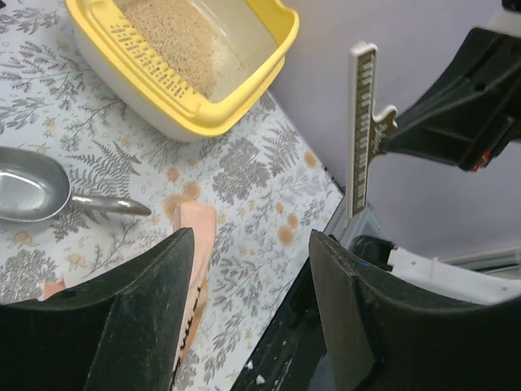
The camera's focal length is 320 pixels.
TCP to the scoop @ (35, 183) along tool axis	16.9 cm
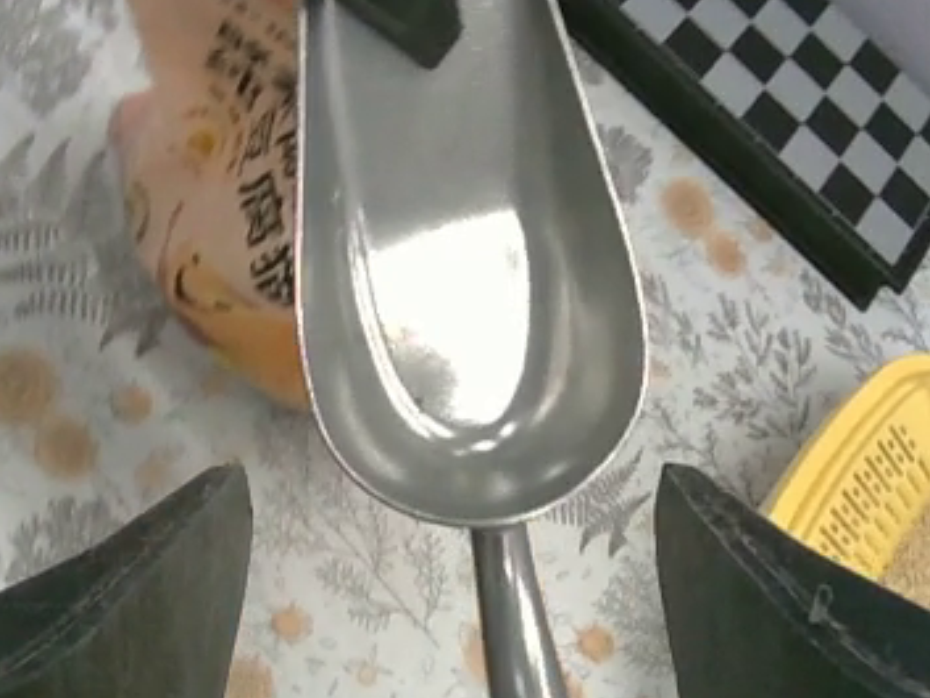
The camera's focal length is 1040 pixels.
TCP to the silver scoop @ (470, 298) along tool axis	9.4 cm
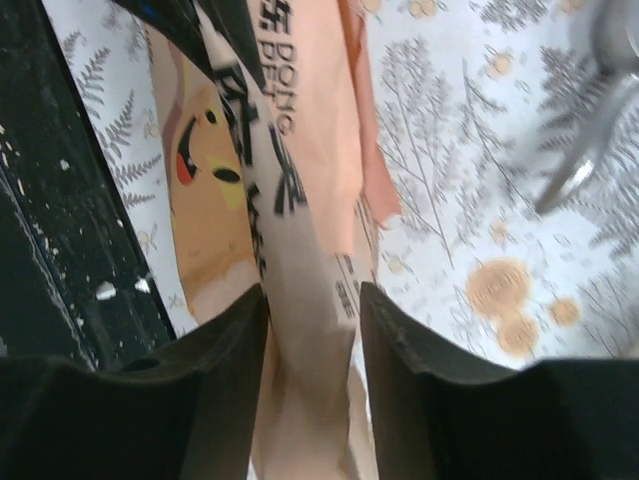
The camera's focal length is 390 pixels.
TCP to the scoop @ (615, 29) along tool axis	16.2 cm
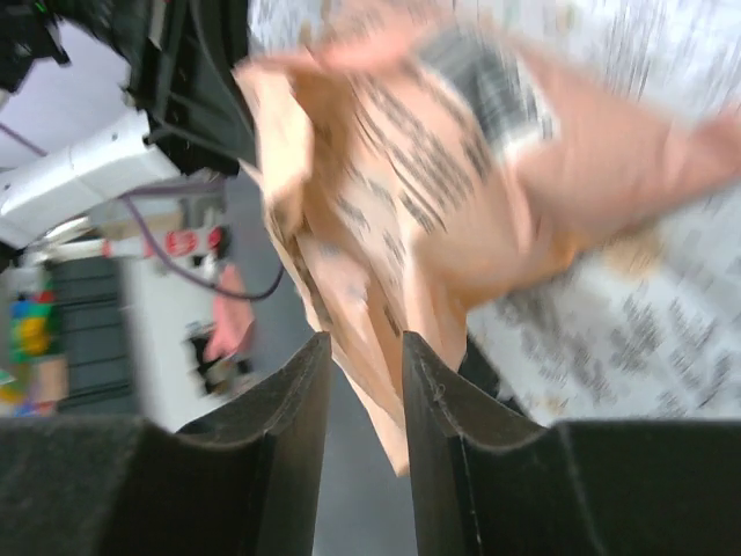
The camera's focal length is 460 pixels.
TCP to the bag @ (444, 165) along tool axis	6.5 cm
